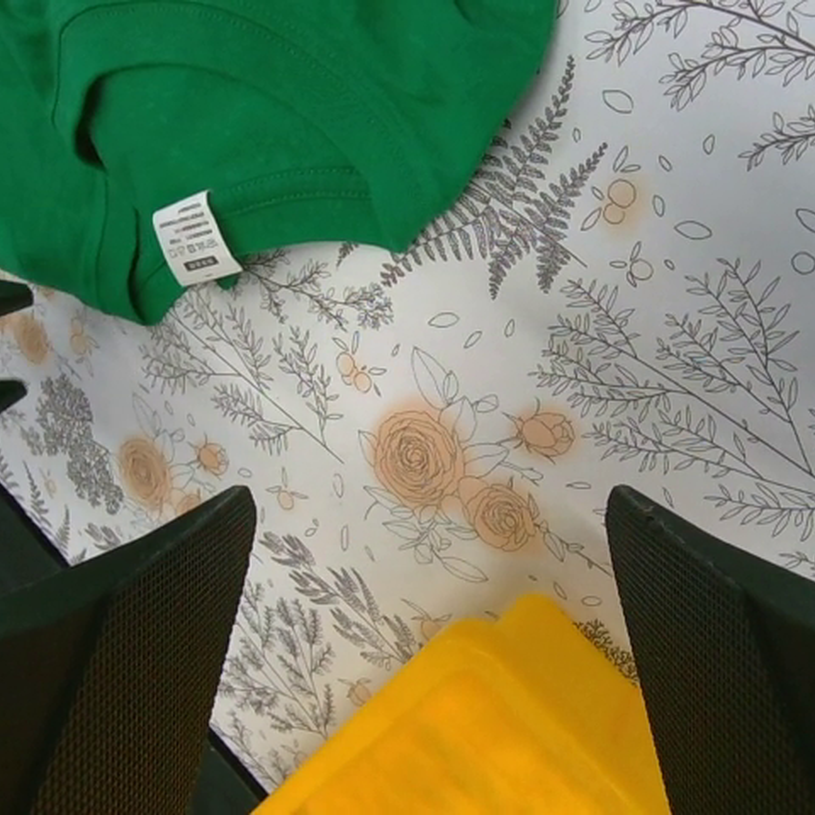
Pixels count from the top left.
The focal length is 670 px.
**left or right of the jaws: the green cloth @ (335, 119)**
The green cloth @ (335, 119)? left.

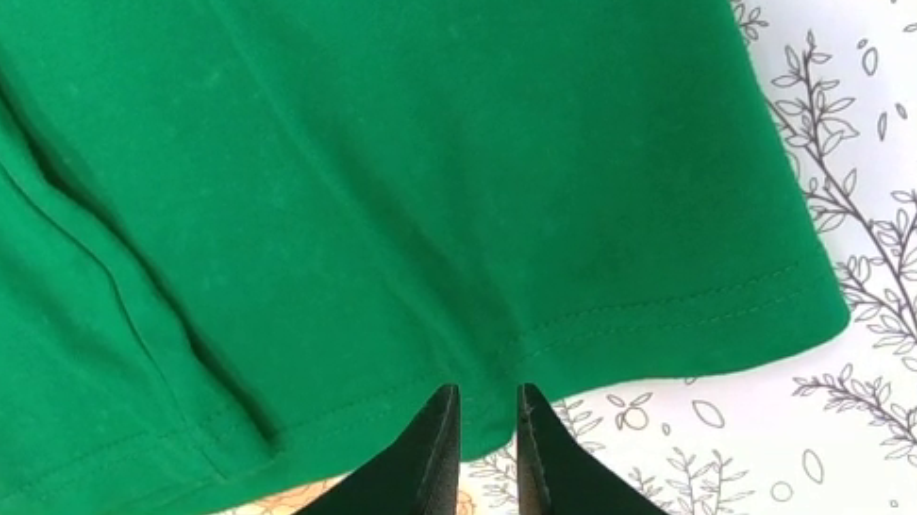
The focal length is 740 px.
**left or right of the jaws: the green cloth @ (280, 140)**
The green cloth @ (280, 140)? left.

